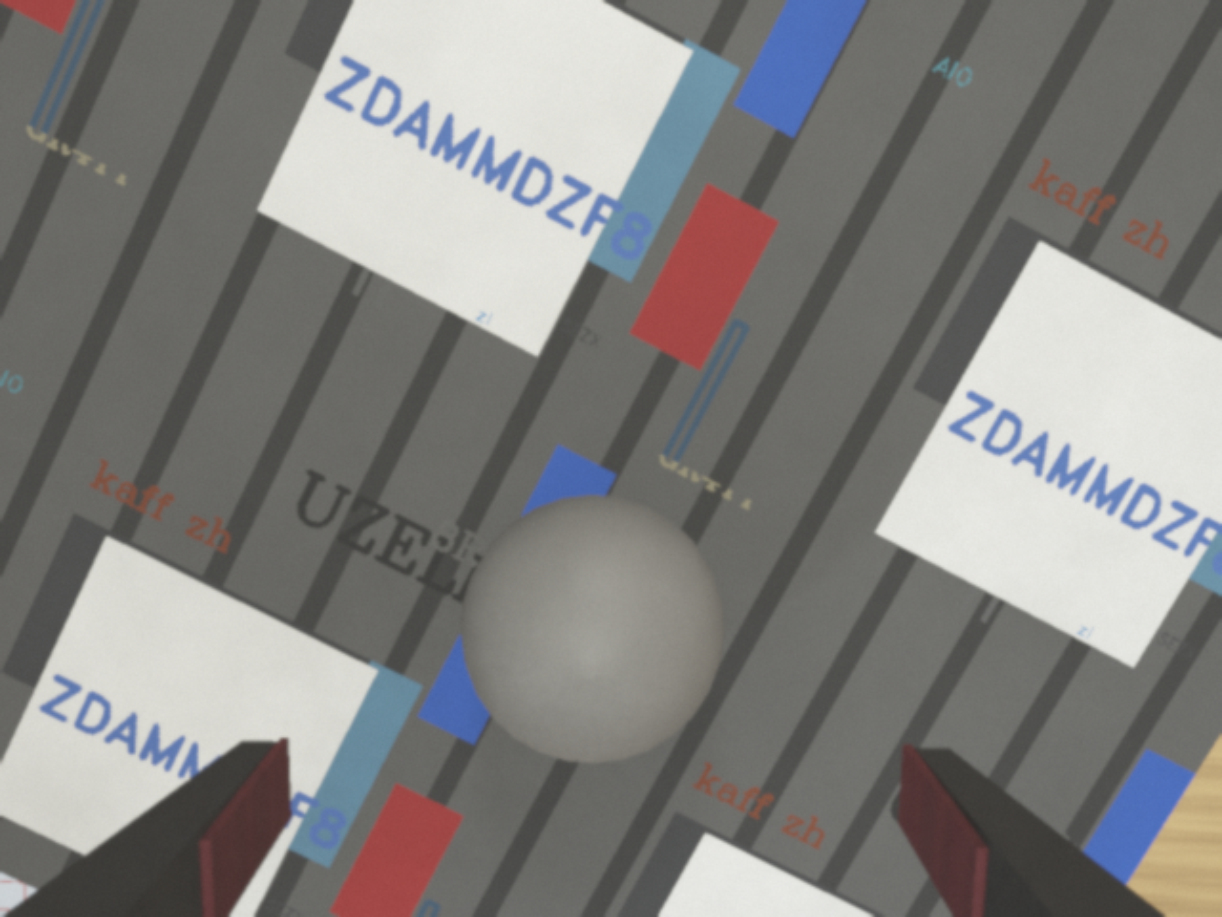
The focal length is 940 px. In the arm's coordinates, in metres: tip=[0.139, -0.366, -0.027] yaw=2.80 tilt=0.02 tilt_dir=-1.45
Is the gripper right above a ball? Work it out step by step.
Ball: at (592, 629)
Where the gripper would land: (601, 632)
Error right in the picture ≈ -0.002 m
Error up in the picture ≈ 0.000 m
Picture right, in the arm's axes = (cos(yaw), sin(yaw)) = (cos(2.80), sin(2.80)) = (-0.942, 0.335)
Picture up, in the arm's axes = (-sin(yaw), cos(yaw)) = (-0.335, -0.942)
Move = error right · picture right + error up · picture up = -0.002 · (-0.942, 0.335) + 0.000 · (-0.335, -0.942) = (0.002, -0.001) m
Target = tip + move = (0.139, -0.366) + (0.002, -0.001) = (0.141, -0.367) m
Length of the move = √(0.002² + (-0.001)²) = 0.002 m
Lined up (within 0.02 m)? 0.002 < 0.02, so yes
